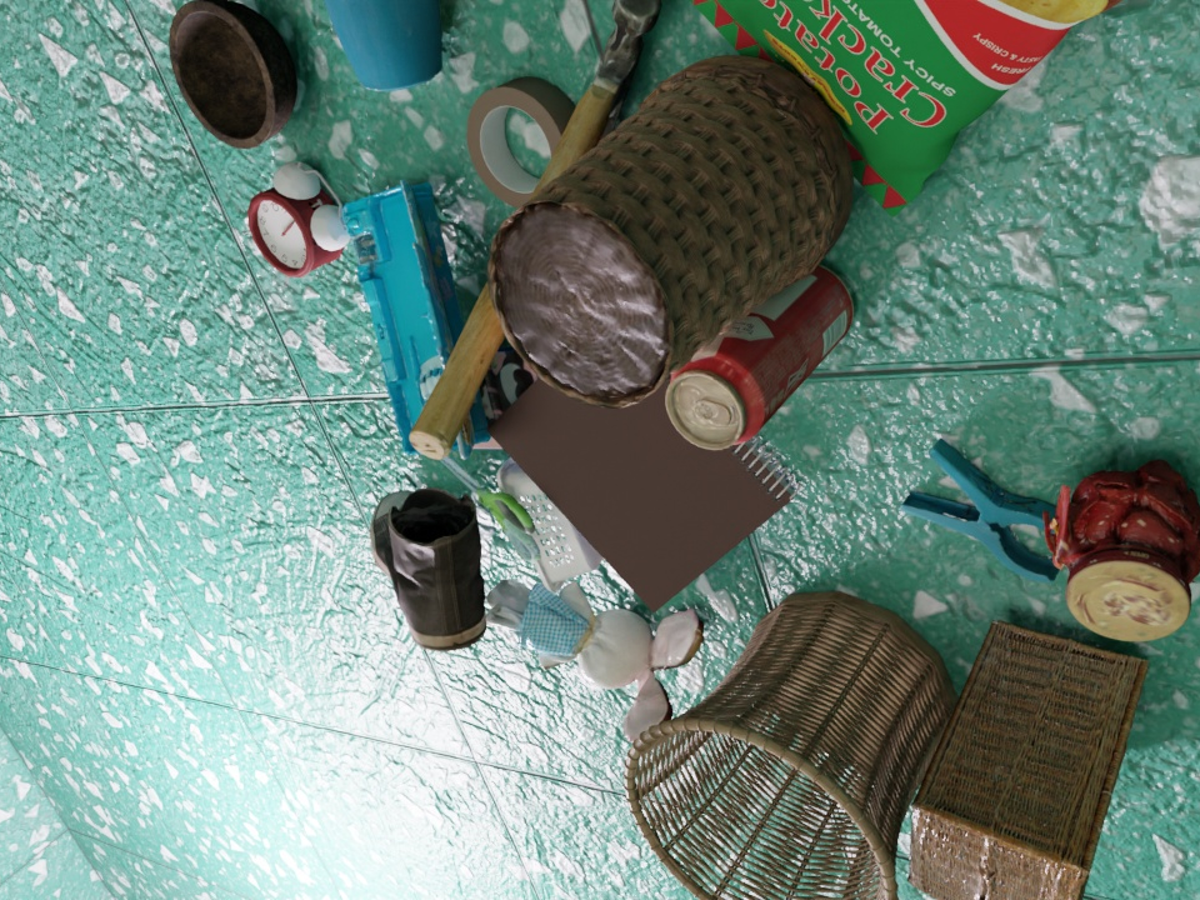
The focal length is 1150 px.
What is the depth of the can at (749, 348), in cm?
76.1
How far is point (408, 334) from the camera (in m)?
0.923
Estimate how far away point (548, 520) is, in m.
1.004
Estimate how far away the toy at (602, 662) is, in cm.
107.9
